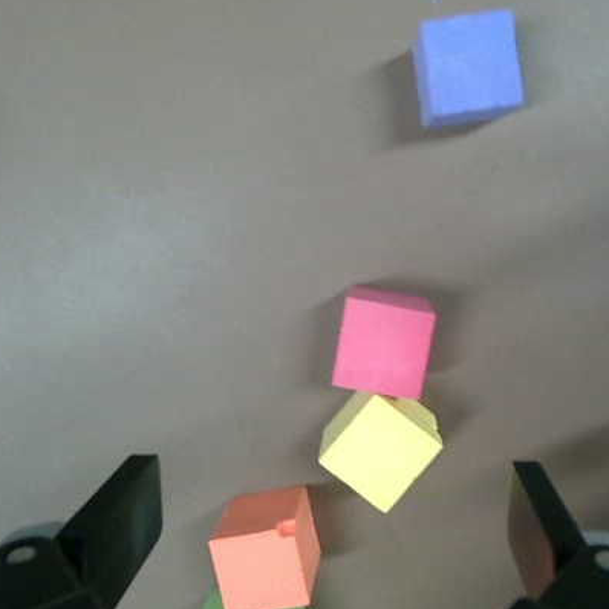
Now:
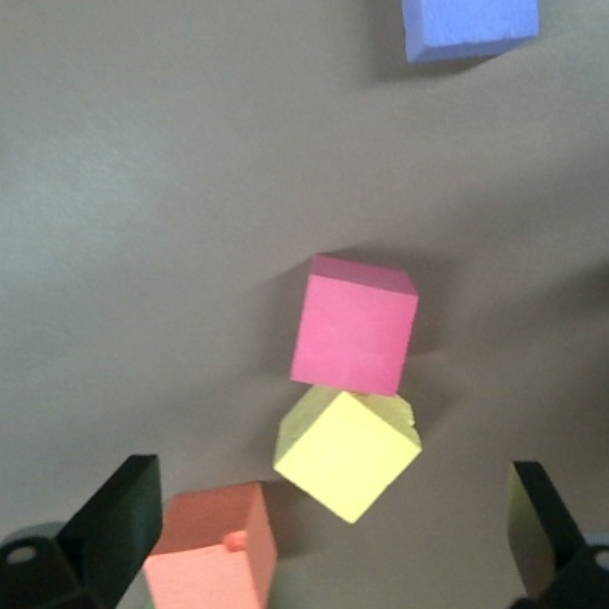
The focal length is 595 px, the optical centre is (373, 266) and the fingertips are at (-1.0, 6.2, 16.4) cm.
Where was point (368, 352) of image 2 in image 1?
[395, 361]
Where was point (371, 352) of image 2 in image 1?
[397, 361]
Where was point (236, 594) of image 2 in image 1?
[287, 575]
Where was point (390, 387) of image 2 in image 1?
[415, 391]
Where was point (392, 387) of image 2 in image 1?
[416, 391]
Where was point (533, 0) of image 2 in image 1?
[517, 77]
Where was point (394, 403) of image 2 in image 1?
[419, 409]
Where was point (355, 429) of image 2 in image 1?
[386, 427]
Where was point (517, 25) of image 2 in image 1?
[506, 96]
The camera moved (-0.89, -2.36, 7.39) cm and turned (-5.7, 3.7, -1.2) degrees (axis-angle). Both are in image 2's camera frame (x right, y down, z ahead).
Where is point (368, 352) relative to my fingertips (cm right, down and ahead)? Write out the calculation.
Same point in image 1: (395, 361)
Lens distortion: small
With the camera's turn undone = (395, 361) rotated by (5.7, -3.7, 1.2) degrees = (355, 301)
Parallax in y = 301 - 352 = -51 px
Pixels from centre = 301 - 266 = 35 px
Depth = (focal length × move down - pixels from centre × move ahead) / parallax = (595 × (-2.36) - 35 × 7.39) / (-51) = (-1404.2 - 258.65) / (-51) = -1662.85 / (-51) = 32.6 cm
Right of the camera = (x - centre x) × depth / focal length = (368 - 373) × 32.6 / 595 = -0.3 cm
Down from the camera = (y - centre y) × depth / focal length = (352 - 266) × 32.6 / 595 = 4.7 cm
From the fingertips = (right, down, depth) - fingertips = (-0.3, 4.7, 32.6) - (-1.0, 6.2, 16.4) = (0.7, -1.5, 16.2) cm
Would the fingertips close on that exact spot? no
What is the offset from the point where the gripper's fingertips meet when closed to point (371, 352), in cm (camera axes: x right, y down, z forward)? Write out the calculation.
Same point in image 1: (397, 361)
Lens distortion: small
With the camera's turn undone = (397, 361) rotated by (5.7, -3.7, 1.2) degrees = (357, 301)
Parallax in y = 301 - 352 = -51 px
Pixels from centre = 301 - 266 = 35 px
Depth = (focal length × move down - pixels from centre × move ahead) / parallax = (595 × (-2.36) - 35 × 7.39) / (-51) = (-1404.2 - 258.65) / (-51) = -1662.85 / (-51) = 32.6 cm
Right of the camera = (x - centre x) × depth / focal length = (371 - 373) × 32.6 / 595 = -0.1 cm
Down from the camera = (y - centre y) × depth / focal length = (352 - 266) × 32.6 / 595 = 4.7 cm
From the fingertips = (right, down, depth) - fingertips = (-0.1, 4.7, 32.6) - (-1.0, 6.2, 16.4) = (0.9, -1.5, 16.2) cm
Would the fingertips close on that exact spot? no
